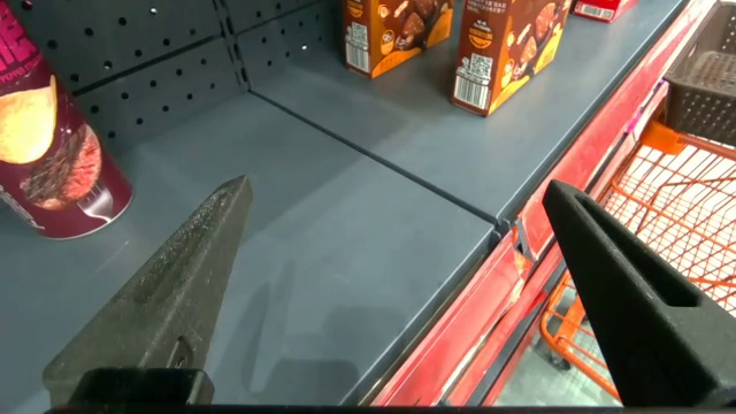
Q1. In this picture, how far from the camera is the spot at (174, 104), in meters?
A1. 0.37 meters

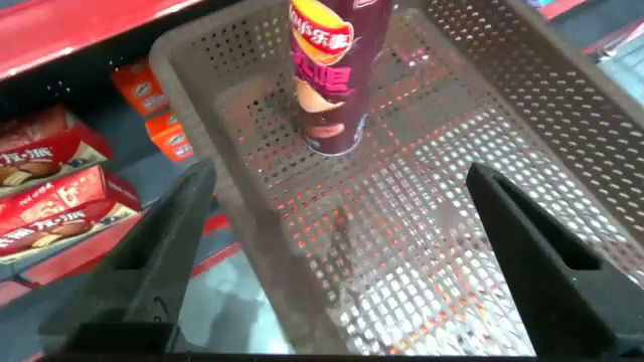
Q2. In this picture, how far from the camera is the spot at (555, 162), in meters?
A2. 0.36 meters

